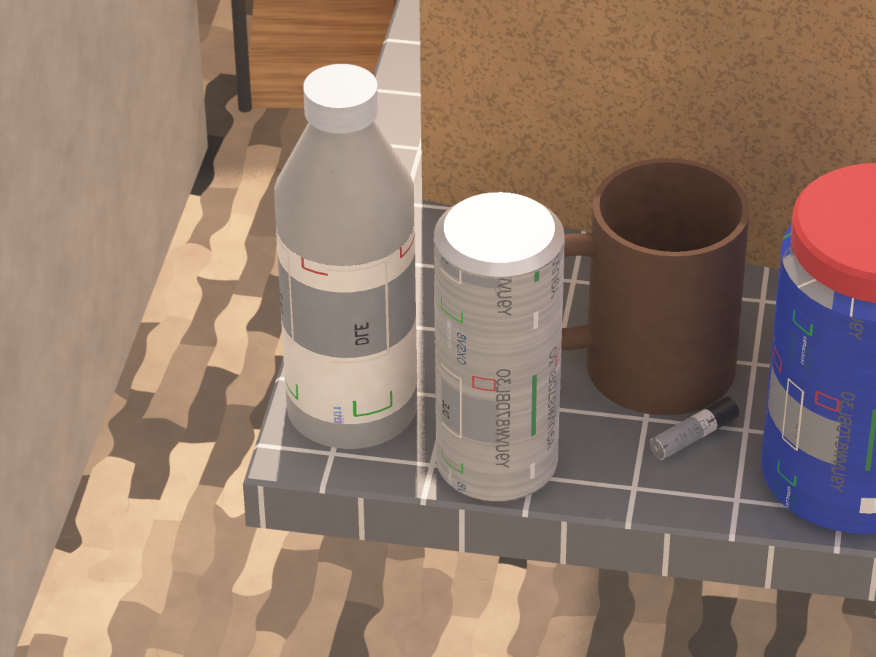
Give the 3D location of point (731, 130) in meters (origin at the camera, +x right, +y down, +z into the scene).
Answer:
(0.134, -0.090, 1.276)

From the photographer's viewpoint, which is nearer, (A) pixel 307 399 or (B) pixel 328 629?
(A) pixel 307 399

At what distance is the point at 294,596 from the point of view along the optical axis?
216.1cm

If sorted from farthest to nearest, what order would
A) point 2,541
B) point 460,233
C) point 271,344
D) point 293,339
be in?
point 271,344 → point 2,541 → point 293,339 → point 460,233

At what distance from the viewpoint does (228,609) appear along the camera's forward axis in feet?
7.06

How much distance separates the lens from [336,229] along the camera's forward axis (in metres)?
1.15

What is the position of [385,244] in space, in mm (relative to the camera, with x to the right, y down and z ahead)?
(-22, -35, 1160)

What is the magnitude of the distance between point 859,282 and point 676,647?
1.05 m

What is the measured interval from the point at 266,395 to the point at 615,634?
1.275 feet

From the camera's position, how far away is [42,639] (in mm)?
2129

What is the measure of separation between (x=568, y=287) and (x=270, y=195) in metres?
1.25

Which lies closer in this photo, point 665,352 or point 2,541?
point 665,352

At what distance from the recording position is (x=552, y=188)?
1.33 meters

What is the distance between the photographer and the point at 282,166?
256.7cm

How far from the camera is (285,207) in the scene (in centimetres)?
115.8

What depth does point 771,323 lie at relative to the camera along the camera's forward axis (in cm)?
129.0

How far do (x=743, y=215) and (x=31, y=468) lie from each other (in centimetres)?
101.7
